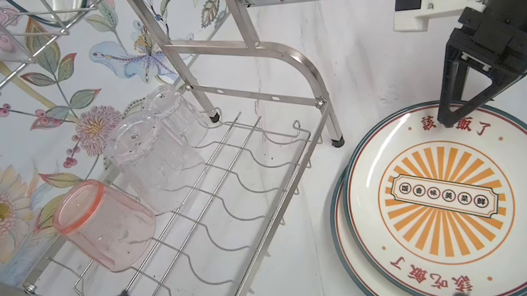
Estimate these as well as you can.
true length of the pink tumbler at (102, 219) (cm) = 9.7
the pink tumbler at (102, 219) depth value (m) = 0.317
